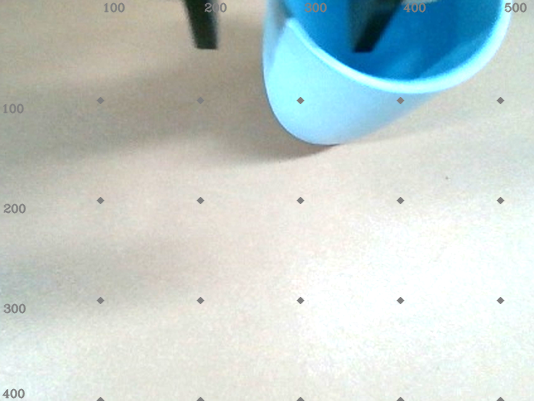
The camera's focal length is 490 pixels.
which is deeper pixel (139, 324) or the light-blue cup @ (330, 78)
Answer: pixel (139, 324)
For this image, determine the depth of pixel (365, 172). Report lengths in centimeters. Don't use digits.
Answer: twenty-five centimetres
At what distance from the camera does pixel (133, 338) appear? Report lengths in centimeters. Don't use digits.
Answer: twenty-two centimetres
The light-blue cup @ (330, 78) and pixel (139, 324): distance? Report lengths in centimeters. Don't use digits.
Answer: fourteen centimetres
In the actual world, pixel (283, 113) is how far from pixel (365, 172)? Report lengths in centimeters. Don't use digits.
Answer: five centimetres
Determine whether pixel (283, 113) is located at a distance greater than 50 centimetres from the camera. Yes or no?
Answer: no
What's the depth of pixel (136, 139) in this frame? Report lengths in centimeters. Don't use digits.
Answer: twenty-four centimetres
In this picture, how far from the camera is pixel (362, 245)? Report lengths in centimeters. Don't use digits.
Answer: twenty-four centimetres
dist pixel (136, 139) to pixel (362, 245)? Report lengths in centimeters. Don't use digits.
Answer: twelve centimetres
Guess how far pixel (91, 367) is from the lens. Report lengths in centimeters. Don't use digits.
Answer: twenty-two centimetres
